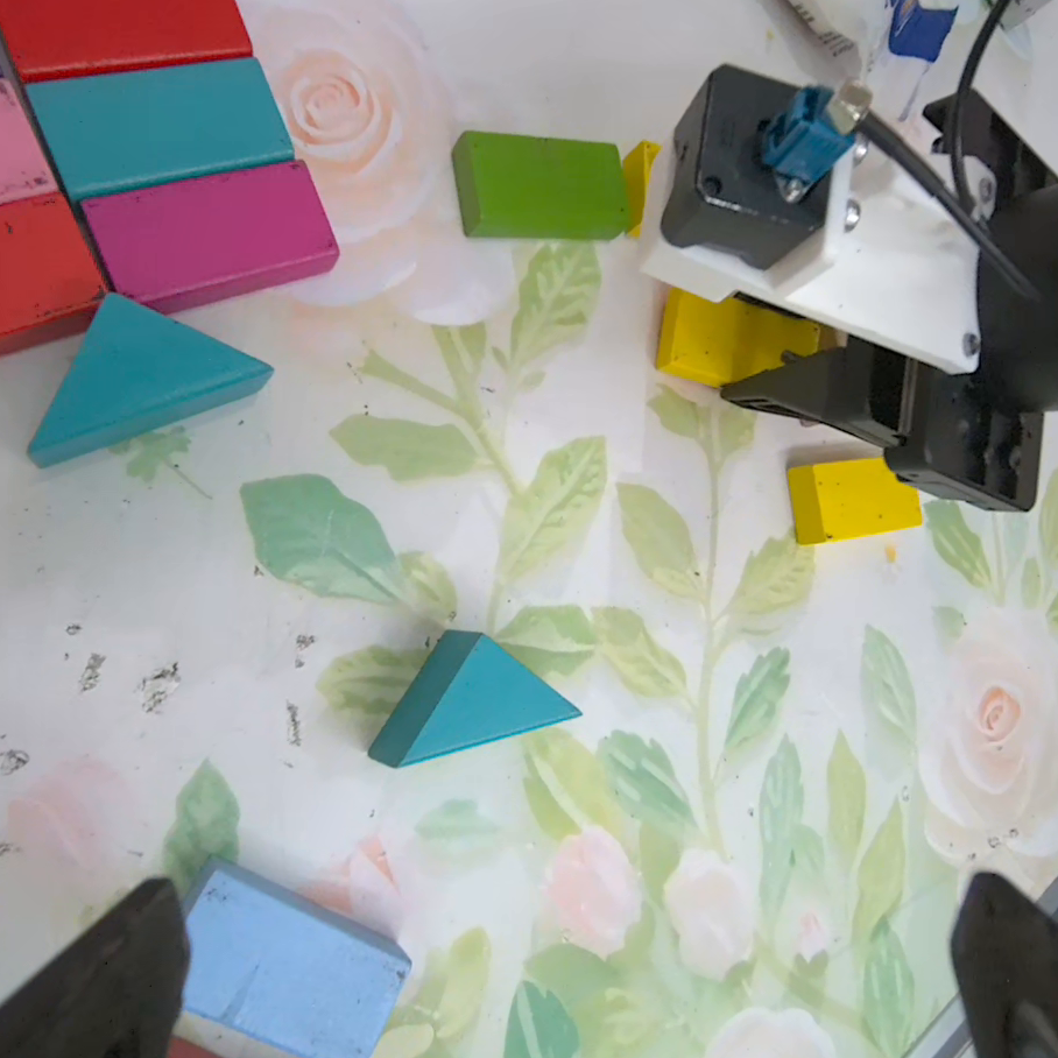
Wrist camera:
**Question:** Please estimate the real-world length of the magenta rectangle at column 220, row 234, taking its longest visible dimension.
a) 2.3 inches
b) 1.3 inches
**Answer:** a

